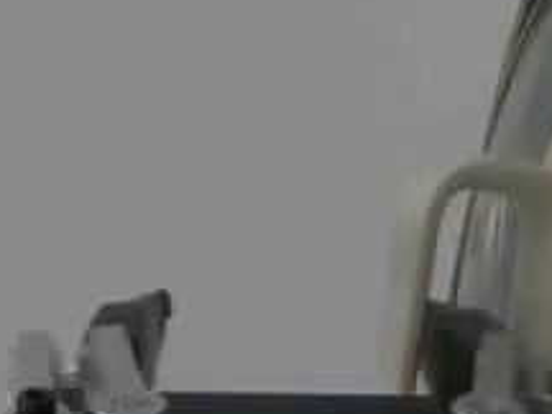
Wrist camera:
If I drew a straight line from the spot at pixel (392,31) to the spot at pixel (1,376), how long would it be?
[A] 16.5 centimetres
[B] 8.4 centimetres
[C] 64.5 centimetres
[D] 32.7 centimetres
[D]
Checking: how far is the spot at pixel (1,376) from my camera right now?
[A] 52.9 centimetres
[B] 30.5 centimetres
[A]
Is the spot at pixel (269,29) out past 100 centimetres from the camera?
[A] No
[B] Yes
[A]
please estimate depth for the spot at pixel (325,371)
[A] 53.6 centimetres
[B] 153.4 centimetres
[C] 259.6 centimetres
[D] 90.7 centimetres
[A]
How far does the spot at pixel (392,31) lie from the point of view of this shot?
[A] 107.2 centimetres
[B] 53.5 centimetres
[B]
